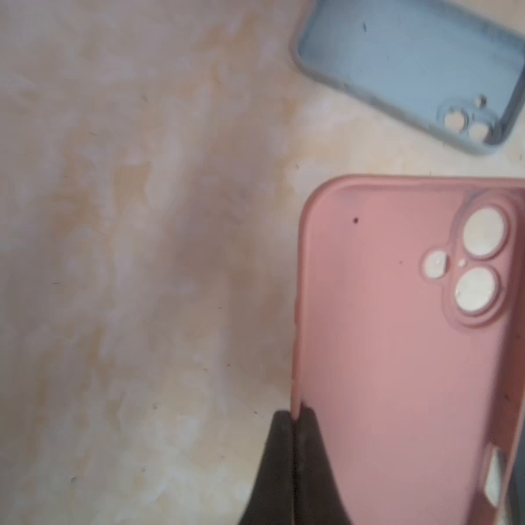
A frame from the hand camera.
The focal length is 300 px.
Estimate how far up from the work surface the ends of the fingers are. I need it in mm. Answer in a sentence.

The drop is 105 millimetres.

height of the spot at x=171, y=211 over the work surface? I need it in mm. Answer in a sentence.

Its height is 0 millimetres.

